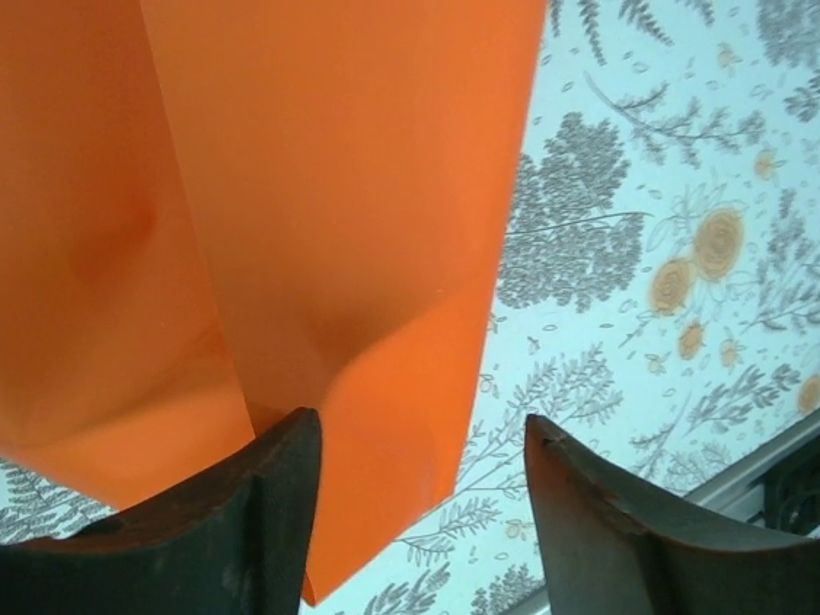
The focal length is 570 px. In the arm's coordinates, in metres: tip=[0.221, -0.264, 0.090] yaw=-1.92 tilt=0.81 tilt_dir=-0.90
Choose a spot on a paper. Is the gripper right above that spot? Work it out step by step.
Paper: at (321, 190)
Spot straight below the gripper: (359, 385)
Error right in the image ≈ -0.015 m
Error up in the image ≈ 0.061 m
Image right, in the arm's axes = (cos(yaw), sin(yaw)) = (cos(-1.92), sin(-1.92)) = (-0.342, -0.940)
Image up, in the arm's axes = (-sin(yaw), cos(yaw)) = (0.940, -0.342)
Move = error right * image right + error up * image up = -0.015 * (-0.342, -0.940) + 0.061 * (0.940, -0.342) = (0.062, -0.007) m
Target = tip + move = (0.221, -0.264) + (0.062, -0.007) = (0.283, -0.271) m
Distance to move = sqrt(0.062^2 + (-0.007)^2) = 0.062 m
Lined up (within 0.02 m)? 0.062 >= 0.02, so no
